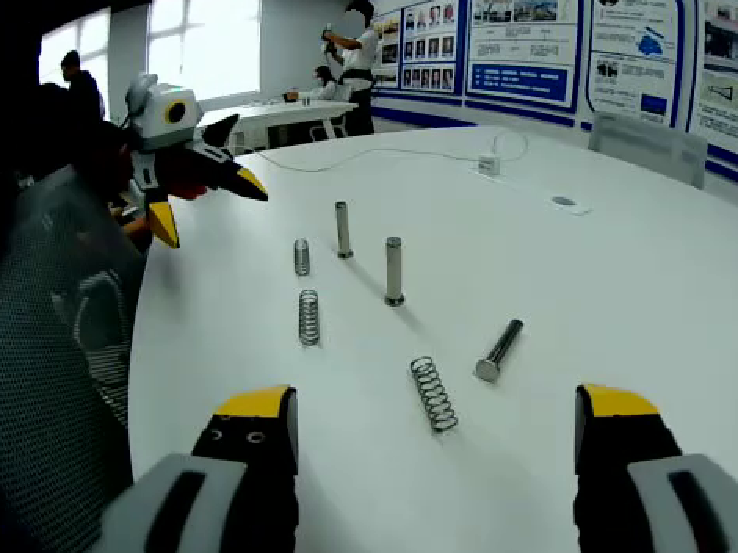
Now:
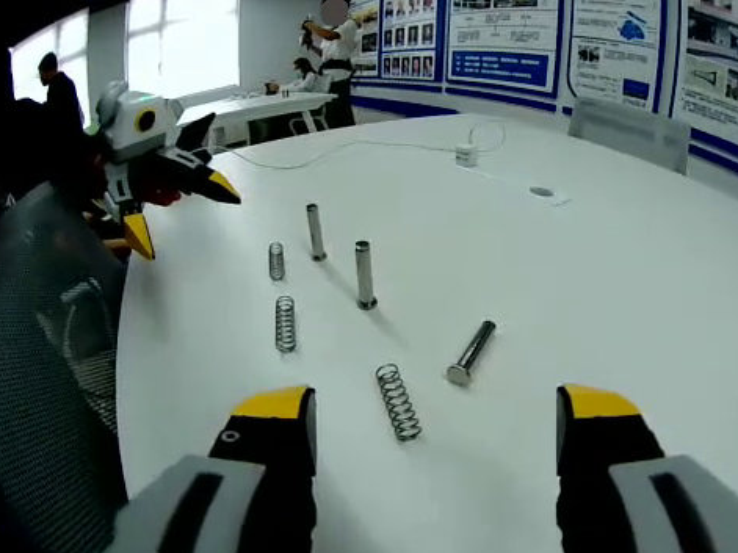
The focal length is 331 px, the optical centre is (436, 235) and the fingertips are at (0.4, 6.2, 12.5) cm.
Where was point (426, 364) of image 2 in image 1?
[454, 359]
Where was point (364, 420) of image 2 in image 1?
[396, 412]
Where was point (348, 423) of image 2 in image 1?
[378, 415]
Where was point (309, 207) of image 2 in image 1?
[338, 204]
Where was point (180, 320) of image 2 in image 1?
[199, 311]
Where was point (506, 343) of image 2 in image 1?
[532, 342]
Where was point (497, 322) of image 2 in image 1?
[524, 320]
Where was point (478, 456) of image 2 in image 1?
[505, 451]
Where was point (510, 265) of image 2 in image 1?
[533, 268]
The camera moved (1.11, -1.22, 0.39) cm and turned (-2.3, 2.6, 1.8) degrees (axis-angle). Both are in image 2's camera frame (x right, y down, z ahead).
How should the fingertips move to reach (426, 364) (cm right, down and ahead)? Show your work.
In image 1: (454, 359)
Lens distortion: too large to triangulate
Depth by eye: about 21.7 cm
Right of the camera: about -0.7 cm
Down from the camera: about 8.9 cm
From the fingertips = (right, down, depth) - fingertips = (-0.7, 8.9, 21.7) - (0.4, 6.2, 12.5) = (-1.1, 2.7, 9.2) cm
Would the fingertips close on that exact spot? no
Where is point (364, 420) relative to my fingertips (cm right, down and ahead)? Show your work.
In image 1: (396, 412)
Lens distortion: too large to triangulate
Depth by eye: about 17.3 cm
Right of the camera: about -4.4 cm
Down from the camera: about 11.1 cm
From the fingertips = (right, down, depth) - fingertips = (-4.4, 11.1, 17.3) - (0.4, 6.2, 12.5) = (-4.8, 4.9, 4.8) cm
Would the fingertips close on that exact spot? no
